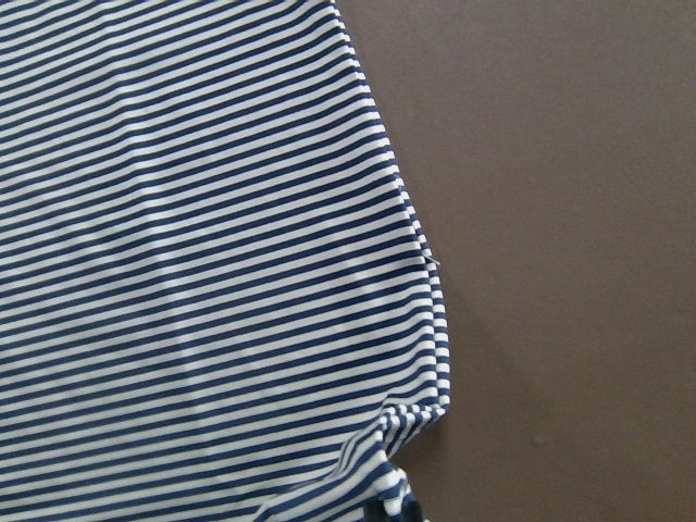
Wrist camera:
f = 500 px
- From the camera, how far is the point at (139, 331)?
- 225 mm
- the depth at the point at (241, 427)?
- 214 mm
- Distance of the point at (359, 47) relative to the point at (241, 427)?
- 172 mm
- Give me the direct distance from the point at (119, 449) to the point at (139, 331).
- 53 mm
